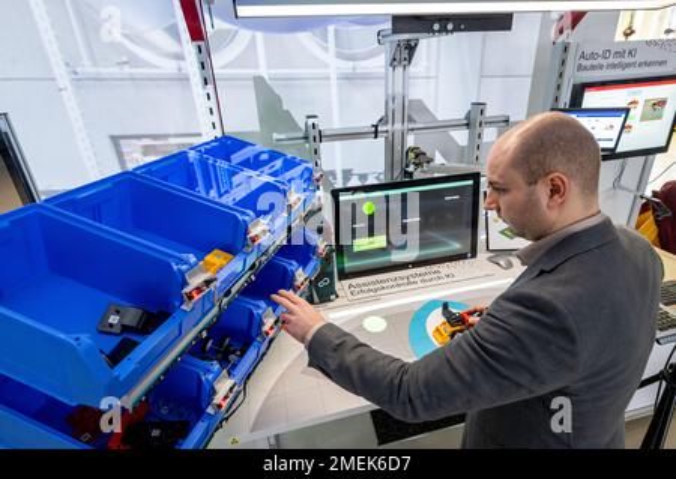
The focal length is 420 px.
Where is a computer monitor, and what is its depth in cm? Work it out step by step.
Pixel: (406, 224)
Edge pixels: (335, 239), (478, 207)
Span in the image = √((478 − 335)² + (239 − 207)²) = 147 px
Real span ≈ 49.1 cm
Depth = focal length × real span / span in the image = 420 × 49.1 / 147 = 140.3 cm
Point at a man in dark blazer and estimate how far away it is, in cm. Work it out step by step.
Pixel: (534, 323)
Edge pixels: (428, 419), (609, 221)
Span in the image = √((609 − 428)² + (419 − 221)²) = 268 px
Real span ≈ 49.1 cm
Depth = focal length × real span / span in the image = 420 × 49.1 / 268 = 76.9 cm
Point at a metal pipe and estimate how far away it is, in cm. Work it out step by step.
Pixel: (383, 129)
Edge pixels: (275, 138), (507, 120)
Span in the image = √((507 − 275)² + (138 − 120)²) = 233 px
Real span ≈ 79.6 cm
Depth = focal length × real span / span in the image = 420 × 79.6 / 233 = 143.5 cm
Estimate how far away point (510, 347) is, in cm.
73.1
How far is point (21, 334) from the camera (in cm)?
64.2
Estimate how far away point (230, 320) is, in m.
1.085
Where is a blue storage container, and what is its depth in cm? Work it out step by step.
Pixel: (165, 219)
Edge pixels: (51, 197), (256, 253)
Span in the image = √((256 − 51)² + (253 − 197)²) = 213 px
Real span ≈ 47.8 cm
Depth = focal length × real span / span in the image = 420 × 47.8 / 213 = 94.3 cm
